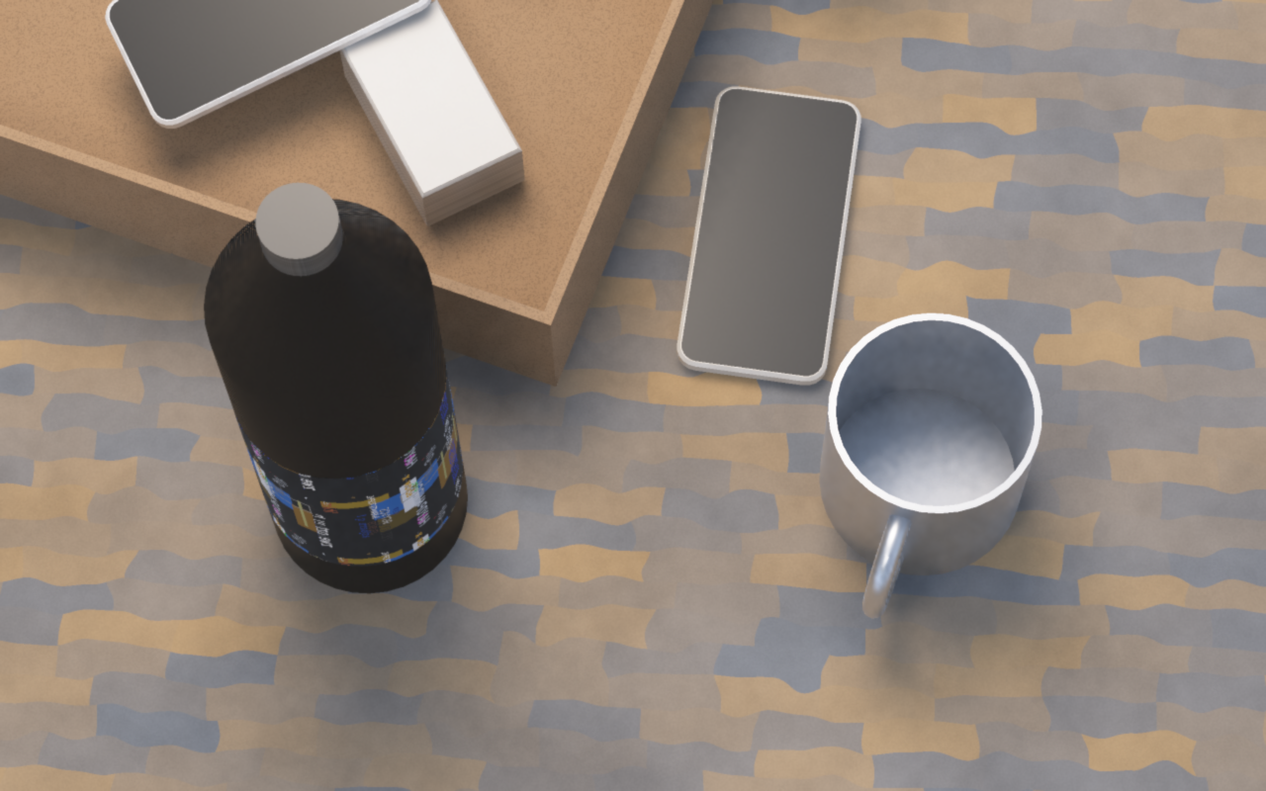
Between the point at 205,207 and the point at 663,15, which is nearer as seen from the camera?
the point at 205,207

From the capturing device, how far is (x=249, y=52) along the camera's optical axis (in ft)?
4.907

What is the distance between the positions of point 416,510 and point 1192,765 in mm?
355

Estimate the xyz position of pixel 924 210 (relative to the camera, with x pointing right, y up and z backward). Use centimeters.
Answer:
(13.5, 8.6, -151.3)

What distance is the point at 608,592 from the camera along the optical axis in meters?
1.449

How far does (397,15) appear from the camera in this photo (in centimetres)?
149.8

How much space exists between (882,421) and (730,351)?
7.6 cm

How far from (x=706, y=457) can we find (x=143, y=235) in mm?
279

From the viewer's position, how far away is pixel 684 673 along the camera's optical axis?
1436 mm

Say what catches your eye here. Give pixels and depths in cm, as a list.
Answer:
- bottle (340, 388): 122.6 cm
- block (433, 114): 149.1 cm

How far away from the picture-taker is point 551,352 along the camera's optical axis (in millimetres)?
1444

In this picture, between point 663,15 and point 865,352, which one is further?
point 663,15

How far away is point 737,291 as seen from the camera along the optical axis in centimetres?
149.1

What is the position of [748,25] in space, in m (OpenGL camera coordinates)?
(0.055, 0.176, -1.548)

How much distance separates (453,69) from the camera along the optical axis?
1.499m

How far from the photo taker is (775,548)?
1.456 meters

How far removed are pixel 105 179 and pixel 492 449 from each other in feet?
0.690
